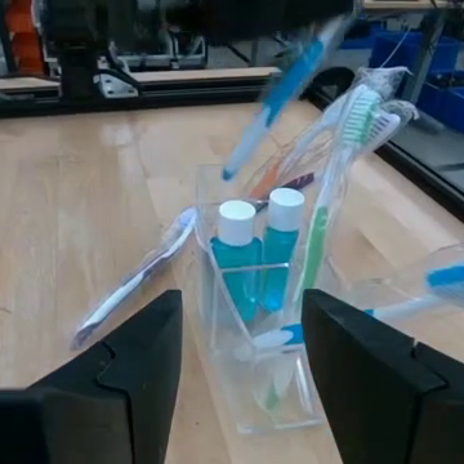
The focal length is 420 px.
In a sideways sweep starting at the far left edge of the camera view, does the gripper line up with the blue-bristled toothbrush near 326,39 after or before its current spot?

After

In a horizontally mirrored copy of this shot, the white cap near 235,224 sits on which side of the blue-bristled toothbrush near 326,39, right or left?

Right

